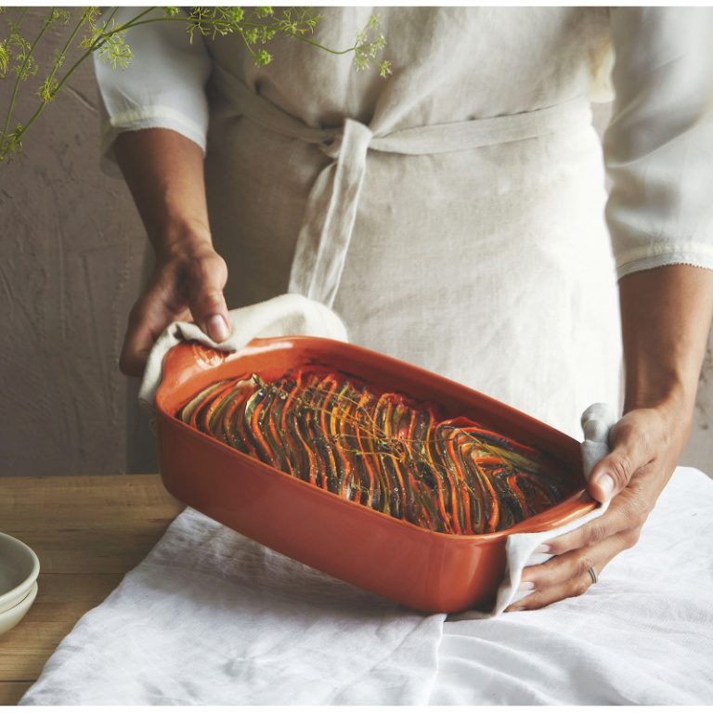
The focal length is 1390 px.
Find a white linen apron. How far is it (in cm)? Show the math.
Location: (430, 209)
Endpoints: (211, 90), (615, 313)
Span in the image = √((615 - 211)² + (313 - 90)²) = 461 px
Physical span ≈ 44.3 cm
Depth = focal length × physical span / span in the image = 1390 × 44.3 / 461 = 133.6 cm
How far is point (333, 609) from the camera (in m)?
0.984
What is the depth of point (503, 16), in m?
1.294
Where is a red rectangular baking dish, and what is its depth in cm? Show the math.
Location: (323, 511)
Endpoints: (160, 414), (557, 525)
Span in the image = √((557 - 160)² + (525 - 414)²) = 412 px
Physical span ≈ 28.5 cm
Depth = focal length × physical span / span in the image = 1390 × 28.5 / 412 = 96.2 cm
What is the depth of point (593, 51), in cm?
132.7
